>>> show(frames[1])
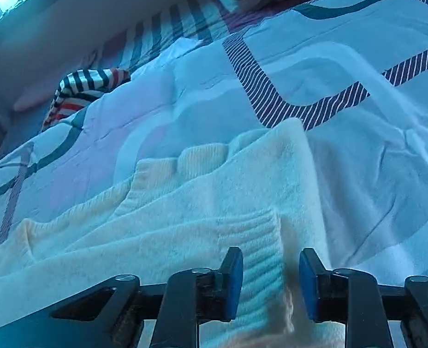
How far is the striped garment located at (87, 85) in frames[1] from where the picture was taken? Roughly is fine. about 90 centimeters
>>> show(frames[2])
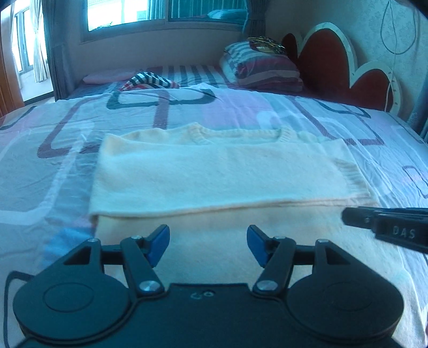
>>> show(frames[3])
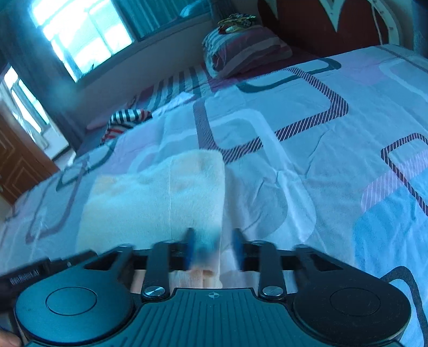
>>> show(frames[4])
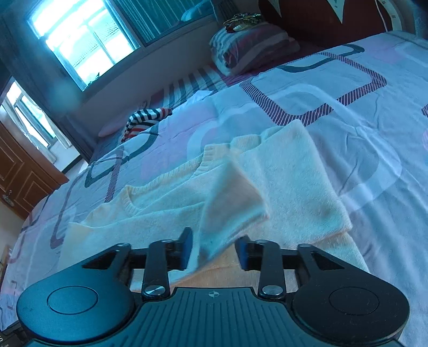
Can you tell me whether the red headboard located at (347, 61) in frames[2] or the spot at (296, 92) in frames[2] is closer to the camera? the red headboard located at (347, 61) in frames[2]
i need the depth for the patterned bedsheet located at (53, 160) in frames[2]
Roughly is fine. about 25 centimeters
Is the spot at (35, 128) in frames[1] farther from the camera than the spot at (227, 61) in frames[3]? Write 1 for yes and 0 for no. 1
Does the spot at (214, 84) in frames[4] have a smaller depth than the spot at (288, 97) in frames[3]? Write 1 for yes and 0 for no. 0
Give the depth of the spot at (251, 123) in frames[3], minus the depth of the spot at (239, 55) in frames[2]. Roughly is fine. -98 centimeters
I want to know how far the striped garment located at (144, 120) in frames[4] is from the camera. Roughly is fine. about 87 centimeters
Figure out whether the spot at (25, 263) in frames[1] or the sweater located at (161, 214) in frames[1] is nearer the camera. the sweater located at (161, 214) in frames[1]
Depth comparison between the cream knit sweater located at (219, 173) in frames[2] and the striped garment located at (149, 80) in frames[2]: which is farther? the striped garment
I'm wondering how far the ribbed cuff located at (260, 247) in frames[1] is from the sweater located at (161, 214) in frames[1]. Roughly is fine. about 9 centimeters
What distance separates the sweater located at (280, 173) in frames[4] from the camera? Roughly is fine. about 20 centimeters
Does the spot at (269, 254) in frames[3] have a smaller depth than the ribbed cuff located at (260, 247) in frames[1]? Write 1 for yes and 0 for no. 1
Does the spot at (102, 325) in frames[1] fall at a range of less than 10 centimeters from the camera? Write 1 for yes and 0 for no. 1
